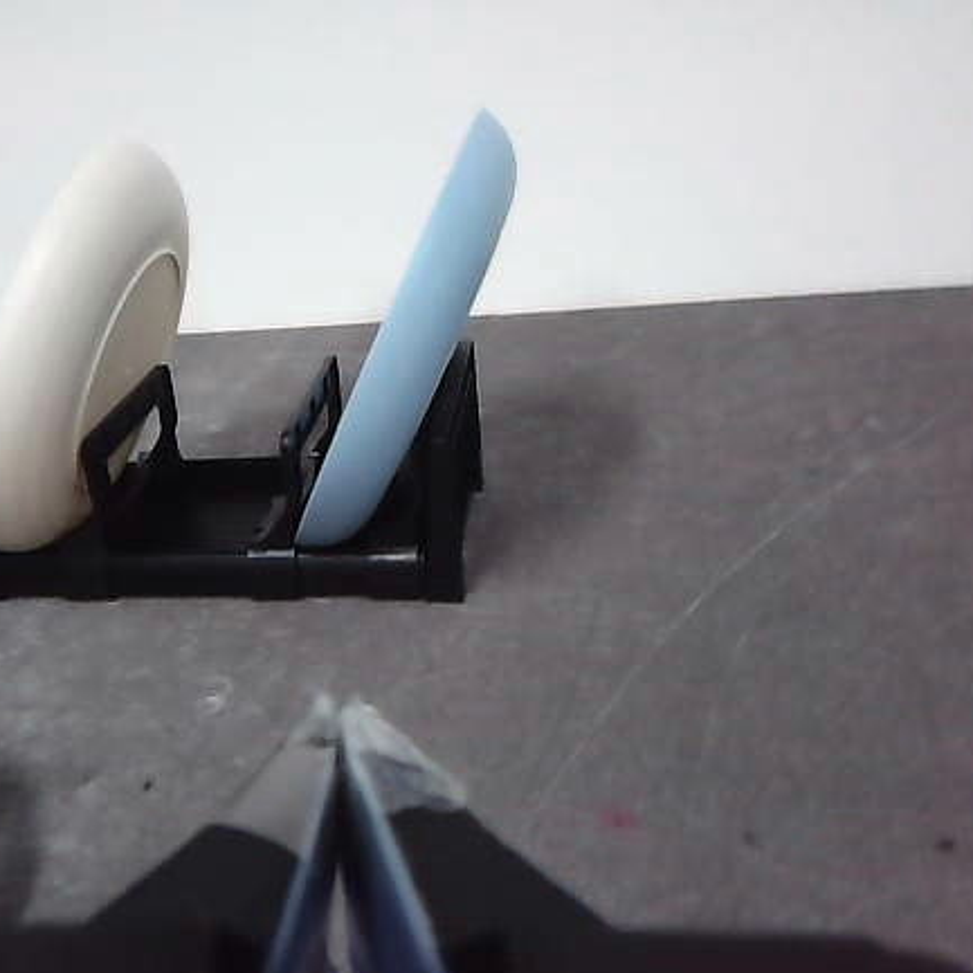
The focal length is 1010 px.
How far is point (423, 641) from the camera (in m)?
0.411
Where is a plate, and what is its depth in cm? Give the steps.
Position in the image: (401, 371)
Edges: (323, 545), (507, 138)
Apparent size = sqrt((507 - 323)^2 + (545 - 138)^2) = 447 px
Actual size ≈ 17.5 cm
Depth = focal length * actual size / apparent size = 1010 * 17.5 / 447 = 39.5 cm
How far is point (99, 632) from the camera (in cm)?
44.8
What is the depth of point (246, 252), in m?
0.779
